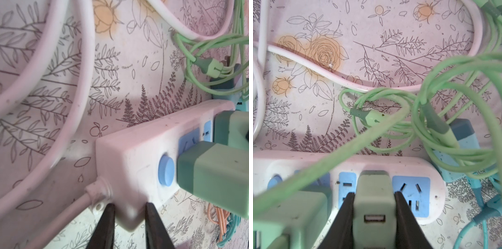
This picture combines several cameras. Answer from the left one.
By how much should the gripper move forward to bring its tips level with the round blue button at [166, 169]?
0.5 inches
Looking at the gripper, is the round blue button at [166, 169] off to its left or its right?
right
